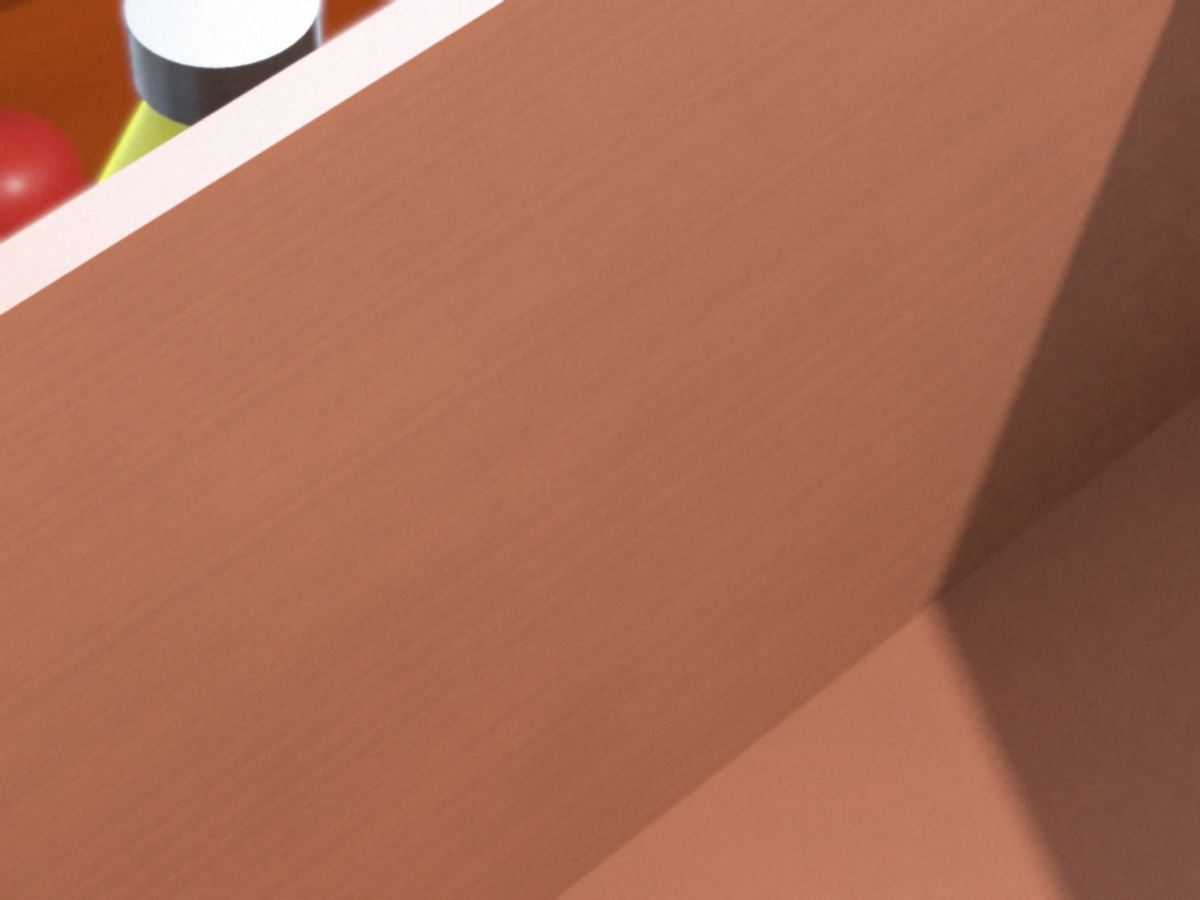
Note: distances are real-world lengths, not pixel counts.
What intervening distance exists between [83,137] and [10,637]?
4.867 ft

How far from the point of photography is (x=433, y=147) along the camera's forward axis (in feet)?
1.795

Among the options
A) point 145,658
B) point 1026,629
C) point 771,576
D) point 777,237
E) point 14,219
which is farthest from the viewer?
point 14,219

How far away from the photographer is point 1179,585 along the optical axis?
2.469 ft

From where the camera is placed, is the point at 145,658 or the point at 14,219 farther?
the point at 14,219

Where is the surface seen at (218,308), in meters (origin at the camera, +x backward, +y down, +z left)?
(-0.531, -0.020, 0.053)

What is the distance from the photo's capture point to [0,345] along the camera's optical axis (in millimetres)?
501

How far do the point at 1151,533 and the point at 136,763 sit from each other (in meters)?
0.258

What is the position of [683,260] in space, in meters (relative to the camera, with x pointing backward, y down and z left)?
(-0.613, -0.030, -0.013)

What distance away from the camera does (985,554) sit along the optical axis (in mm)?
755

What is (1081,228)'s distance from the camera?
708 mm

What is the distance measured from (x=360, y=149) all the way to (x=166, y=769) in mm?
108

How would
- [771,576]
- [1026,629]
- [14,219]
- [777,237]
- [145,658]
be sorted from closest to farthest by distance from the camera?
[145,658]
[777,237]
[771,576]
[1026,629]
[14,219]

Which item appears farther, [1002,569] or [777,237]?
[1002,569]

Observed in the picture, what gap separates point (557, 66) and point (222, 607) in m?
0.094

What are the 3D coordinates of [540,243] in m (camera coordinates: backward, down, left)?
(-0.581, -0.031, 0.009)

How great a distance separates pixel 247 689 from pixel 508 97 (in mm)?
103

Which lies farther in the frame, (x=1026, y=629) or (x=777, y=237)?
(x=1026, y=629)

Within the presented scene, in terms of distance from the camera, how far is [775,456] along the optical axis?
26.40 inches

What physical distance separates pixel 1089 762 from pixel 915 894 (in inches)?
1.81

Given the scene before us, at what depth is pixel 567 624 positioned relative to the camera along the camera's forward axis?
65.0 centimetres

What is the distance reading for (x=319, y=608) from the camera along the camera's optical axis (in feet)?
1.939

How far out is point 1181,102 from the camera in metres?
0.710
